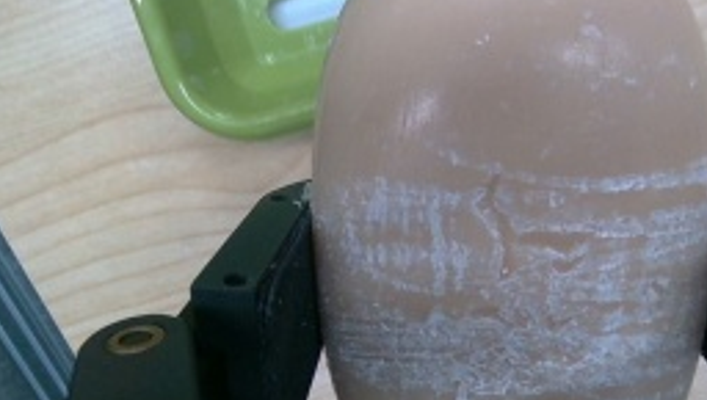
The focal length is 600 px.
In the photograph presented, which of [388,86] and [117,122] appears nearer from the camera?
[388,86]

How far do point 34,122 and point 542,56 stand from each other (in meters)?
0.189

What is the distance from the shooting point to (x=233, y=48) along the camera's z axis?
17.4 cm

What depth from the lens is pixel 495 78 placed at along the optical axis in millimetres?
61

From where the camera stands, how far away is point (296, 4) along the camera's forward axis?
175mm

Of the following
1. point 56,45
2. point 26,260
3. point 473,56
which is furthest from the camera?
point 26,260

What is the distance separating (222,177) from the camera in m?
0.202

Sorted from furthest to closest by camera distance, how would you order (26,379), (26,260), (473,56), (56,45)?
(26,379), (26,260), (56,45), (473,56)

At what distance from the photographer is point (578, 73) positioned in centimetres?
6.0

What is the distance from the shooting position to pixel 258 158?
19.8 centimetres

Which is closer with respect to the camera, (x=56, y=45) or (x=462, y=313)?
(x=462, y=313)

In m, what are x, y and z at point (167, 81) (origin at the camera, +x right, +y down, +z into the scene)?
(-0.045, -0.029, 0.157)

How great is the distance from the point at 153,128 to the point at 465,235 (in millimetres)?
158

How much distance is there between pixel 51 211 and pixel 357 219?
0.176m

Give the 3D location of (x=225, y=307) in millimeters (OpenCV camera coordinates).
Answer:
(-14, 12, 69)

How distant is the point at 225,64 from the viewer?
0.565 feet

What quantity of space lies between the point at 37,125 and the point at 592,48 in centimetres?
19.2

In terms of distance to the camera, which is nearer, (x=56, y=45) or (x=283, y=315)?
(x=283, y=315)

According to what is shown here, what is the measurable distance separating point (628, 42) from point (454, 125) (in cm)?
2.1

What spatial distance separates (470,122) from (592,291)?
0.92 inches

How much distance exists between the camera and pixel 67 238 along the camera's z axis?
0.710 feet

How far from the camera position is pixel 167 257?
21.3 cm

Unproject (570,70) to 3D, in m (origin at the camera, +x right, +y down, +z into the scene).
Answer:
(0.023, -0.014, 0.060)
